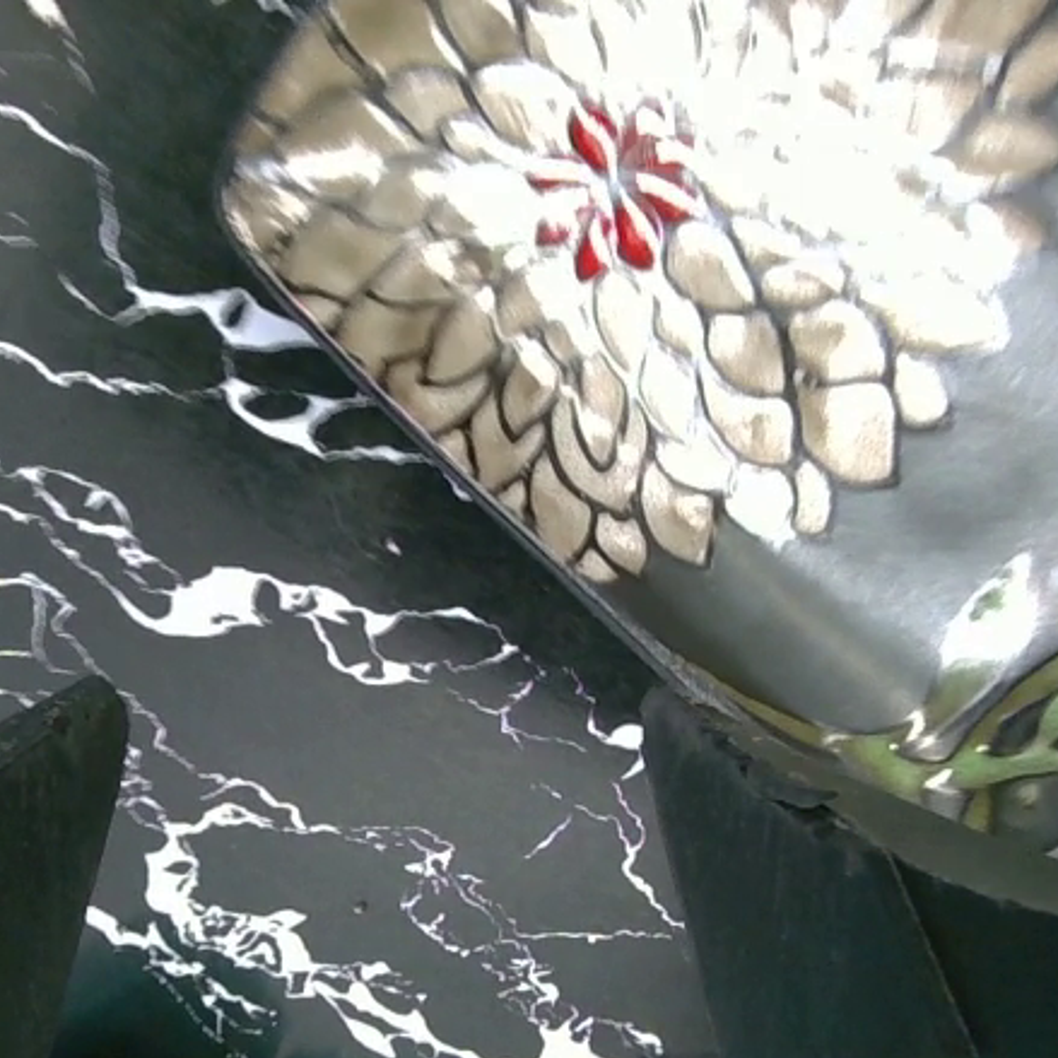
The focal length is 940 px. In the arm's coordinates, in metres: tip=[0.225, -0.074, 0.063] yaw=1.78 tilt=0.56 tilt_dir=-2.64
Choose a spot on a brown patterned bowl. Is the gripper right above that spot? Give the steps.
Brown patterned bowl: pixel (757, 295)
Spot straight below the gripper: (435, 593)
Gap right in the image: about 0.056 m
Gap up in the image: about 0.063 m
Image right, in the arm's axes = (cos(yaw), sin(yaw)) = (cos(1.78), sin(1.78)) = (-0.208, 0.978)
Image up, in the arm's axes = (-sin(yaw), cos(yaw)) = (-0.978, -0.208)
Move = gap right * image right + gap up * image up = 0.056 * (-0.208, 0.978) + 0.063 * (-0.978, -0.208) = (-0.073, 0.042) m
Target = tip + move = (0.225, -0.074) + (-0.073, 0.042) = (0.152, -0.032) m
Length of the move = sqrt((-0.073)^2 + 0.042^2) = 0.084 m
Lined up (within 0.02 m)? 0.084 >= 0.02, so no
